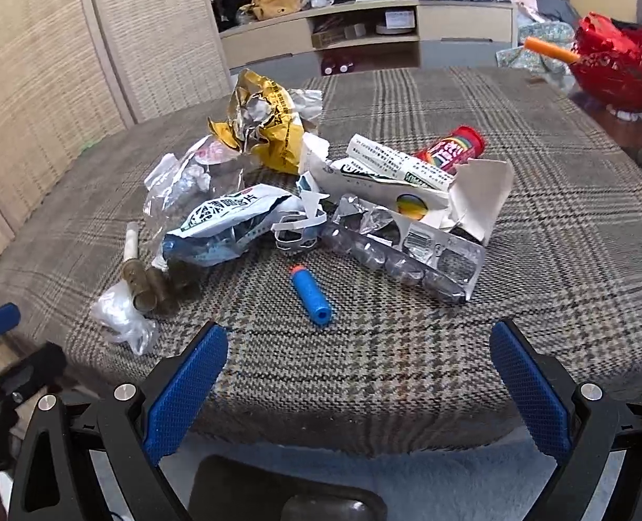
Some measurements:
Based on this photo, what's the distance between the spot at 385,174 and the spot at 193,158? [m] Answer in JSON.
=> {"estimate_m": 0.20}
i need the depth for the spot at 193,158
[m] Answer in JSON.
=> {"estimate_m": 0.31}
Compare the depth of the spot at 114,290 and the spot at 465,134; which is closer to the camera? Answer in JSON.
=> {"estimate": "spot at 114,290"}
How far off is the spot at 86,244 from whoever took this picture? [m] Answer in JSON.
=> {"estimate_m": 0.30}
